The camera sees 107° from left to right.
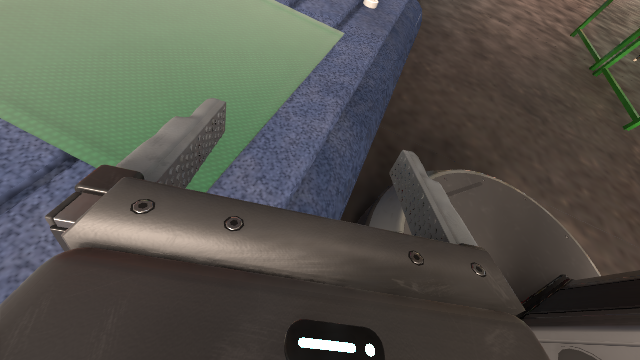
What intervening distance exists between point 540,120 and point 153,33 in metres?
1.78

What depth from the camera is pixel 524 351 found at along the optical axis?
54 millimetres

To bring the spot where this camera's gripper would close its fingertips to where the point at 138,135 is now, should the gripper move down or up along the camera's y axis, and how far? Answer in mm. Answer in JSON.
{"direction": "up", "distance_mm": 25}

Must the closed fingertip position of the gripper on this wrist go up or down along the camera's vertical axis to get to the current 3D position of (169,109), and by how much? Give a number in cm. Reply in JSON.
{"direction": "up", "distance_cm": 6.2}

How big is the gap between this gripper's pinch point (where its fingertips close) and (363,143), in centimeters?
25.0

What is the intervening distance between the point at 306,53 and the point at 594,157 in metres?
1.70

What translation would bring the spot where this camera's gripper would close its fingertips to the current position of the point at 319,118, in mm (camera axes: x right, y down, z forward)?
(2, -65, 196)

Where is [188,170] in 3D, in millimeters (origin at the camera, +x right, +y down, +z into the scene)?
(-57, -4, 103)

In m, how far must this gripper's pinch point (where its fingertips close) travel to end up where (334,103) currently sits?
0.24

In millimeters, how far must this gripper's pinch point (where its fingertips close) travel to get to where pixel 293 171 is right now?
141

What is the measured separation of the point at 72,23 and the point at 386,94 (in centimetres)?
50.7

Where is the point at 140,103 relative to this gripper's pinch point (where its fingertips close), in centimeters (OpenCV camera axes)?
(-21.6, -6.8, 13.7)

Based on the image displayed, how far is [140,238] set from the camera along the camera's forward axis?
49 mm

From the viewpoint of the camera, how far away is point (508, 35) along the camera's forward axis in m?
1.97

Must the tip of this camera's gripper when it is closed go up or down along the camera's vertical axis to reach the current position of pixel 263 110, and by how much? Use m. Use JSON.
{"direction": "up", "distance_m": 0.071}

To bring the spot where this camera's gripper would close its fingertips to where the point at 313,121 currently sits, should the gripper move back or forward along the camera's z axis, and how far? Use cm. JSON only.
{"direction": "forward", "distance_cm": 19.0}

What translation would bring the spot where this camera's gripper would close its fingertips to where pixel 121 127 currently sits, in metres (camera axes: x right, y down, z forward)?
(-0.220, -0.034, 0.115)

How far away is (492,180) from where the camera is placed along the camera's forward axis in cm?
59.3

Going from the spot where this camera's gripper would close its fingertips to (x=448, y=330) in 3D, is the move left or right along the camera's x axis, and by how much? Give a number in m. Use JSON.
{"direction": "right", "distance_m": 0.031}

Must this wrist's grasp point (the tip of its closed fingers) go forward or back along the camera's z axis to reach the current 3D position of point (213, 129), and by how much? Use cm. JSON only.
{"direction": "back", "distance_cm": 2.9}
